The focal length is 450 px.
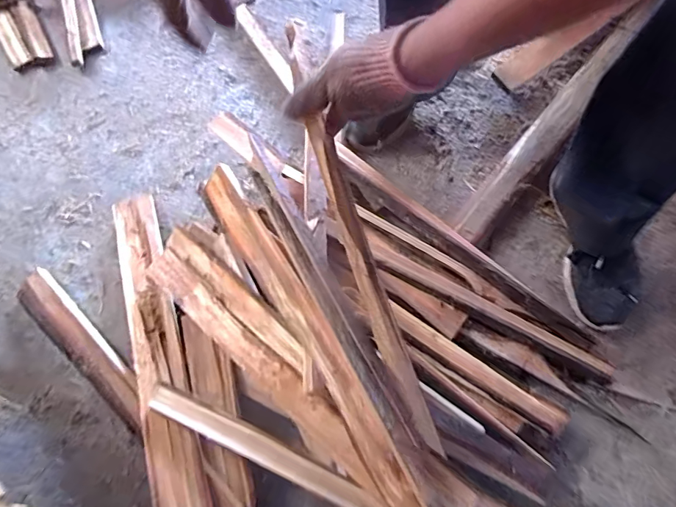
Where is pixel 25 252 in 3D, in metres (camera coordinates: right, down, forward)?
(-0.510, -0.002, 0.785)

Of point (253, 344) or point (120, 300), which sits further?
point (120, 300)

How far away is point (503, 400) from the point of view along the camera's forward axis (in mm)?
566

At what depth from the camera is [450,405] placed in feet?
1.85

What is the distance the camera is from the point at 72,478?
64.4 cm

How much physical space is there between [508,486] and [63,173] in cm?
85.7

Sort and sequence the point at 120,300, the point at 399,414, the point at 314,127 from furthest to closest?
the point at 120,300
the point at 314,127
the point at 399,414

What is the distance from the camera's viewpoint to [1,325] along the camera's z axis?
0.74 m

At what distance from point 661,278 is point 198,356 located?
70.6 cm

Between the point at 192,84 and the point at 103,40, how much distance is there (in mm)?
223

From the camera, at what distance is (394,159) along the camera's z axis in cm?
80.0

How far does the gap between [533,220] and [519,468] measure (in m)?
0.38

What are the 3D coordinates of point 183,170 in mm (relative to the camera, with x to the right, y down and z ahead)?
(-268, -145, 817)

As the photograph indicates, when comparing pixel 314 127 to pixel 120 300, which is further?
pixel 120 300

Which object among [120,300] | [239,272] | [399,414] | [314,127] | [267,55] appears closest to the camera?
[399,414]

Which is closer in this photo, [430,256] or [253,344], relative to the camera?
[253,344]

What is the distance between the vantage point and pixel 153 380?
2.026 feet

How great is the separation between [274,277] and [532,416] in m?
0.38

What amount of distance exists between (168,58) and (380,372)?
0.79 m

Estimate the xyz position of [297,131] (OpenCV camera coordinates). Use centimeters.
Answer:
(-7.2, -22.4, 83.7)

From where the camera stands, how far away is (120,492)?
0.62m

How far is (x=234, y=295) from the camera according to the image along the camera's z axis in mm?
636

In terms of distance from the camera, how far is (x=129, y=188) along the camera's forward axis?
31.68 inches
